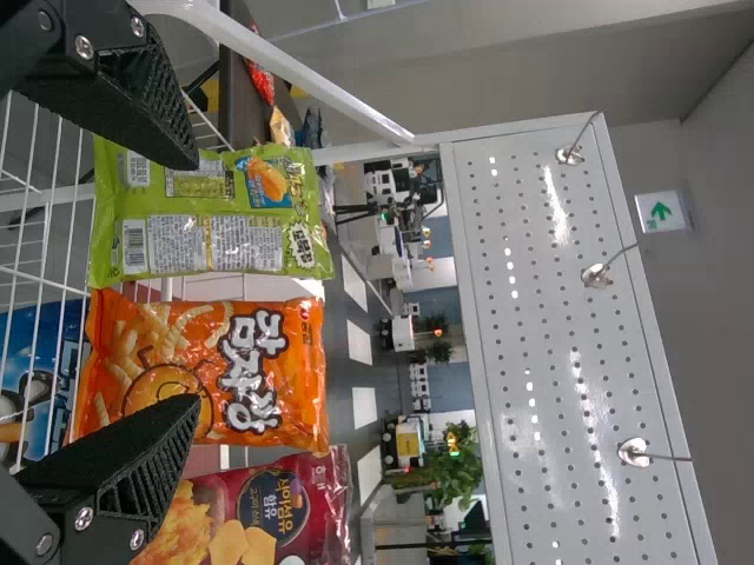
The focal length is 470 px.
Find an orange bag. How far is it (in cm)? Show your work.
Location: (250, 358)
Edges: (87, 362), (324, 375)
Span in pixels = sqrt((324 - 87)^2 + (375 - 362)^2) = 237 px
Physical span: about 21.8 cm
Depth = focal length * physical span / span in pixels = 470 * 21.8 / 237 = 43.2 cm
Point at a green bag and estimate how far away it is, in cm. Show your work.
Location: (242, 214)
Edges: (96, 212), (319, 212)
Span in pixels = 319 - 96 = 223 px
Physical span: about 22.7 cm
Depth = focal length * physical span / span in pixels = 470 * 22.7 / 223 = 47.8 cm
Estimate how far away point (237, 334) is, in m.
0.458
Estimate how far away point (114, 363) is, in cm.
40.7
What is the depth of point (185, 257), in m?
0.447
